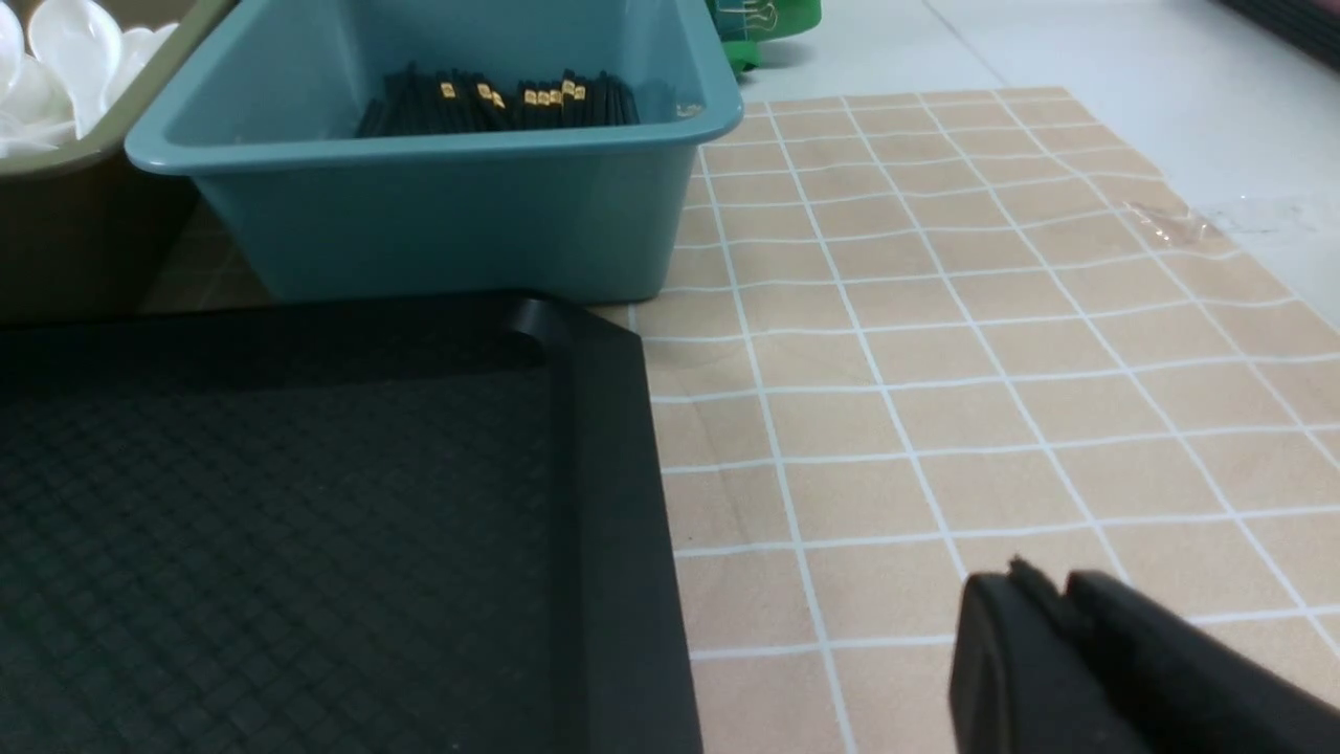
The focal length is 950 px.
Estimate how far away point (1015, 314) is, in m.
0.415
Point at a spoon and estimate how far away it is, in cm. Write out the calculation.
Position in the image: (90, 61)
Edge pixels: (54, 73), (122, 37)
Size in the image = √((122 − 54)² + (73 − 37)²) = 77 px
True size ≈ 3.6 cm
Depth = focal length × true size / size in the image = 950 × 3.6 / 77 = 44.4 cm
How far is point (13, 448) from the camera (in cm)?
34.3
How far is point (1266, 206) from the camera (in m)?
0.494
